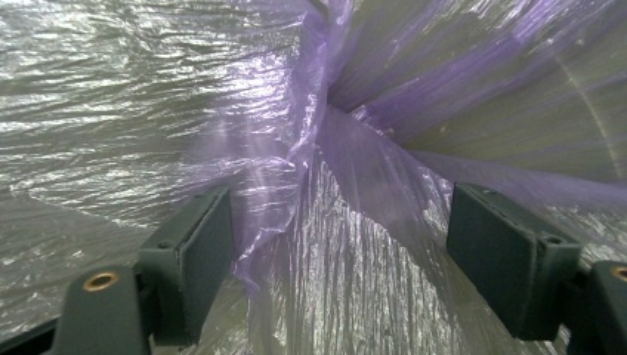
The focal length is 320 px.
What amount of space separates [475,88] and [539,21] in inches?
1.21

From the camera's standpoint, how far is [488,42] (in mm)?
123

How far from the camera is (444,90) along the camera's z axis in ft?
0.464

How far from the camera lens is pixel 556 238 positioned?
66 mm

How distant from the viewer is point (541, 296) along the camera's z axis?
0.066 metres

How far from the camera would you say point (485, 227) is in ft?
0.270

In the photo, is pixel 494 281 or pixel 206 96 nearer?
pixel 494 281

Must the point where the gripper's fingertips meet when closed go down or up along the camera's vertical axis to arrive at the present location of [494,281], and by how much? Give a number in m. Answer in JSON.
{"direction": "down", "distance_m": 0.019}

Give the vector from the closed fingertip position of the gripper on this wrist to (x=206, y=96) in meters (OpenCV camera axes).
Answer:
(-0.052, -0.039, 0.019)

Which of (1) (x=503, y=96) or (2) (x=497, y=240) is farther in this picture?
(1) (x=503, y=96)

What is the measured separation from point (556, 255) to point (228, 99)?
0.386ft

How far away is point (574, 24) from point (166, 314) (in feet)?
0.494

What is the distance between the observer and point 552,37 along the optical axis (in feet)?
0.376

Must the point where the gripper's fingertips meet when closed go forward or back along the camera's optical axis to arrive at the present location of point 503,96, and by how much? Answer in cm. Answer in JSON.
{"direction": "forward", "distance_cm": 2.1}

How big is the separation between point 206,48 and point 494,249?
125 mm

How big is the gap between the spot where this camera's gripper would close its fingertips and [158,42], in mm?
95

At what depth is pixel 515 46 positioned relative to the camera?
4.74 inches

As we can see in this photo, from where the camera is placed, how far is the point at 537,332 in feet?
0.225

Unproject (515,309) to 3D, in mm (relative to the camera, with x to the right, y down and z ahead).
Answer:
(45, 29, 71)

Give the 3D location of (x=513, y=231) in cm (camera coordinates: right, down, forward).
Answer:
(4.5, 1.2, 7.2)

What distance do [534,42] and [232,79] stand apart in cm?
11.6

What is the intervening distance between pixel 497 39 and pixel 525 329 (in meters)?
0.103

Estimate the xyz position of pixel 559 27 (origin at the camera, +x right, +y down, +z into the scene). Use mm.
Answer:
(87, -53, 112)

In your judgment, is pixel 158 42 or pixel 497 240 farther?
pixel 158 42

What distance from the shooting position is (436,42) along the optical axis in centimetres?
12.9
